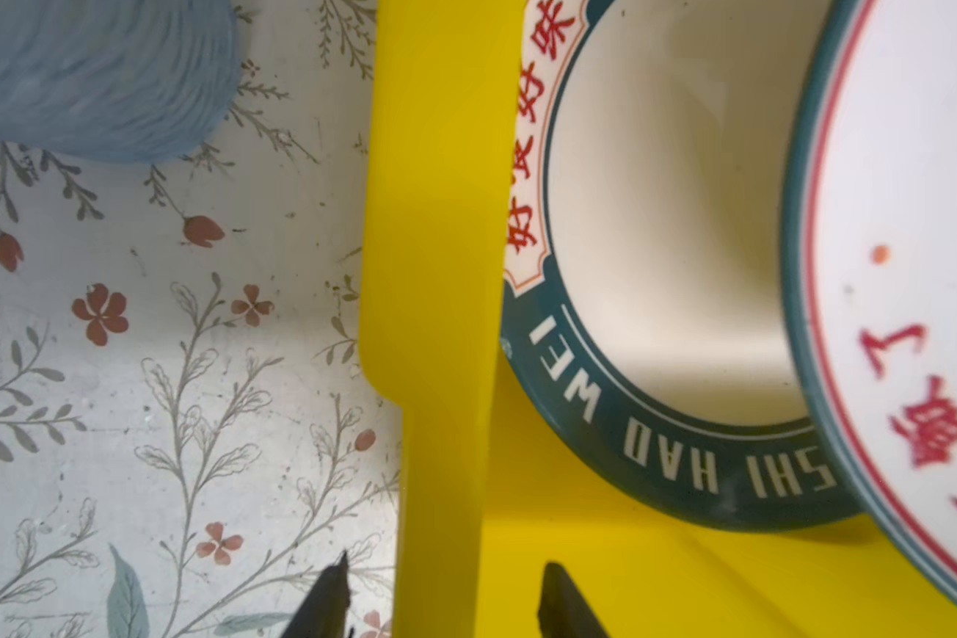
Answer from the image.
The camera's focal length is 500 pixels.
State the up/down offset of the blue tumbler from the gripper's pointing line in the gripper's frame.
9.2 cm up
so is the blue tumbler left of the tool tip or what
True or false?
true
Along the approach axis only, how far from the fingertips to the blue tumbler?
1.5 cm
